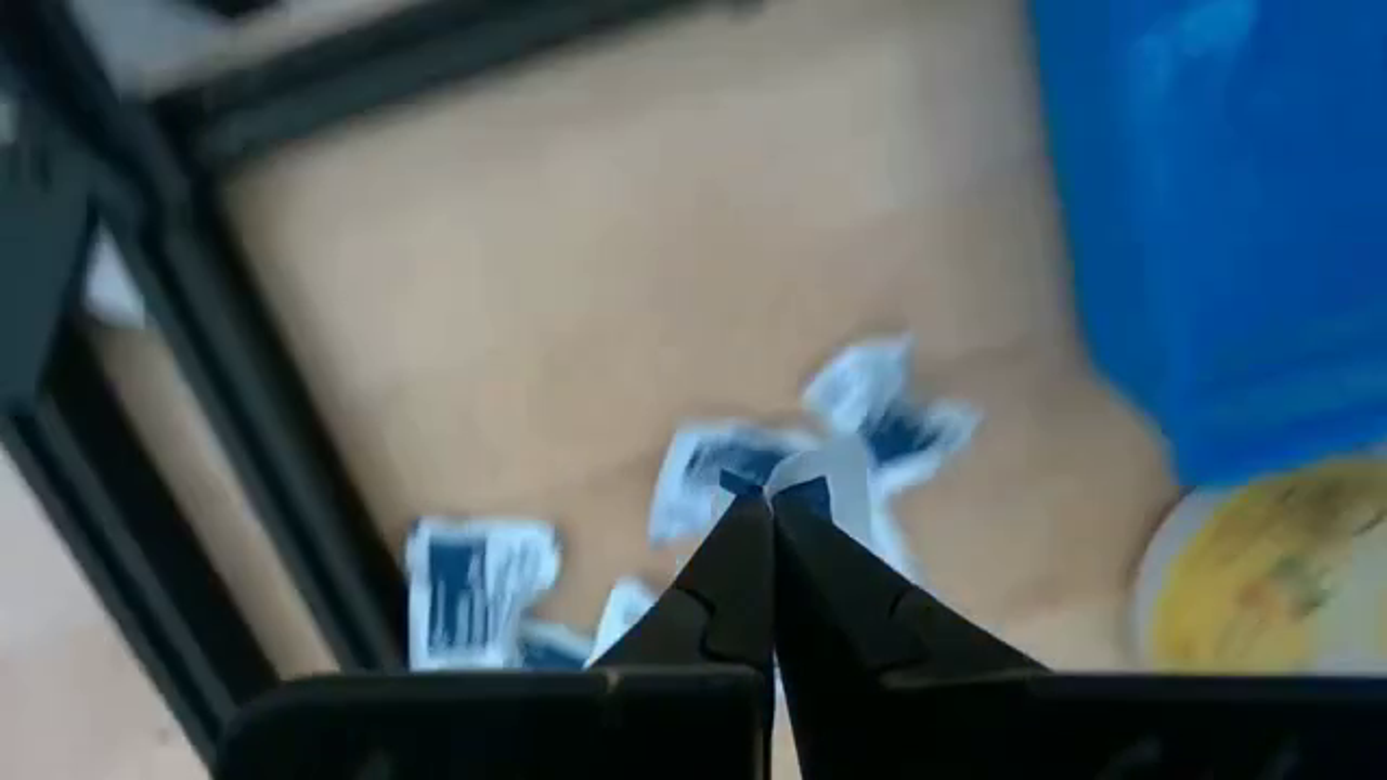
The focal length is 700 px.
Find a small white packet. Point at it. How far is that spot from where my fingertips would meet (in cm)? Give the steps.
Where the fingertips would meet: pixel (764, 520), depth ≈ 11.0 cm
Small white packet: pixel (480, 562), depth ≈ 21.6 cm
Forward = object depth - fingertip depth = 21.6 - 11.0 = 10.6 cm
Right of the fingertips ≈ -7.8 cm
Down from the fingertips ≈ 3.2 cm
Total distance = sqrt(forward^2 + right^2 + down^2) = sqrt(10.6^2 + (-7.8)^2 + 3.2^2) = 13.5 cm
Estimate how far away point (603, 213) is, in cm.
19.4
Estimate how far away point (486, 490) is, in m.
0.214
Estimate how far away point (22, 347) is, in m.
0.185
